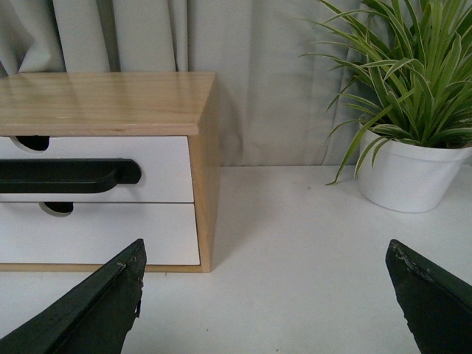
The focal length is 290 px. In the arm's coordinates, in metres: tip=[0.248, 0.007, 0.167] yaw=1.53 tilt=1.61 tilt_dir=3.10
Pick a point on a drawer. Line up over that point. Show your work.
Drawer: at (158, 151)
Going straight down, the gripper lands: below the picture
Gap right in the picture ≈ -0.089 m
Gap up in the picture ≈ 0.200 m
Picture right, in the arm's axes = (cos(yaw), sin(yaw)) = (cos(1.53), sin(1.53)) = (0.041, 0.999)
Picture up, in the arm's axes = (-sin(yaw), cos(yaw)) = (-0.999, 0.041)
Move = gap right * picture right + gap up * picture up = -0.089 * (0.041, 0.999) + 0.200 * (-0.999, 0.041) = (-0.203, -0.081) m
Target = tip + move = (0.248, 0.007) + (-0.203, -0.081) = (0.045, -0.074) m
Distance to move = sqrt((-0.203)^2 + (-0.081)^2) = 0.219 m
Already lined up (within 0.02 m)? 0.219 >= 0.02, so no
